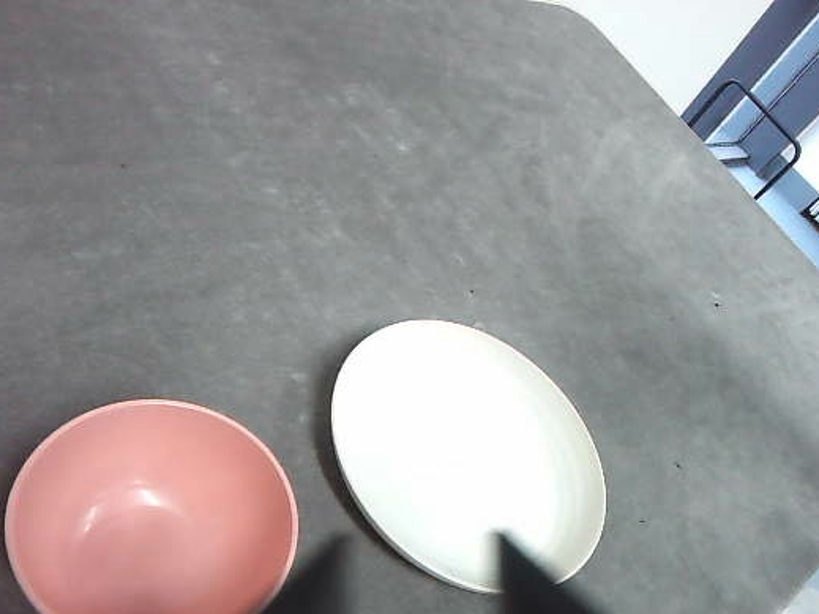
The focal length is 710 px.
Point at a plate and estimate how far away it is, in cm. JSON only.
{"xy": [466, 449], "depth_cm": 47.9}
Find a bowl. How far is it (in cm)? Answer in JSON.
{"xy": [149, 526], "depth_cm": 35.2}
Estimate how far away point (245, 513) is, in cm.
36.0
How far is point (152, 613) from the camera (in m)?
0.327
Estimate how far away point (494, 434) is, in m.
0.496
